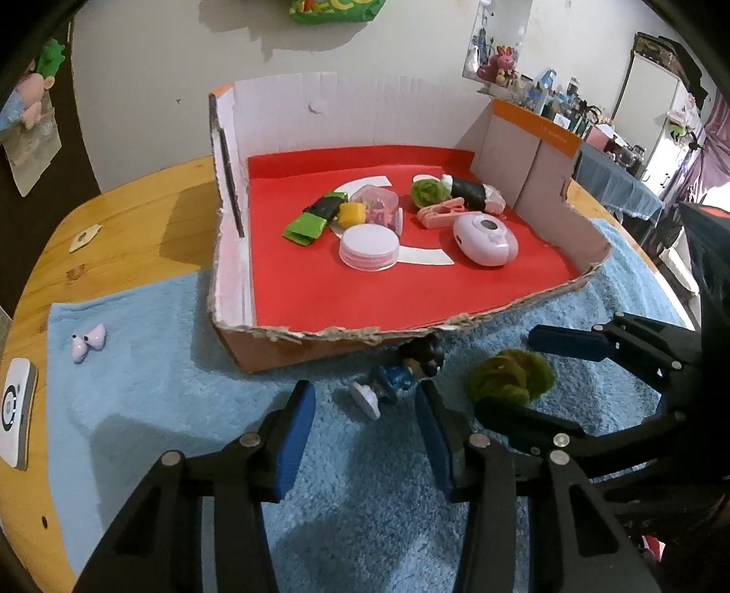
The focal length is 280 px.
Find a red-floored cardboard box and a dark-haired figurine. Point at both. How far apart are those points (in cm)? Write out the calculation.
Red-floored cardboard box: pixel (427, 128), depth ≈ 24.3 cm
Dark-haired figurine: pixel (422, 355), depth ≈ 12.9 cm
Gap in the image plane ≈ 22.0 cm
Depth gap = 24.3 − 12.9 = 11.4 cm
Straight-line distance = √(gap in the image plane² + depth gap²) = √(22.0² + 11.4²) = 24.8 cm
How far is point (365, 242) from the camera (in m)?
0.17
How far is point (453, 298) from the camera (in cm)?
16.6
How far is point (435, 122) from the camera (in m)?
0.24
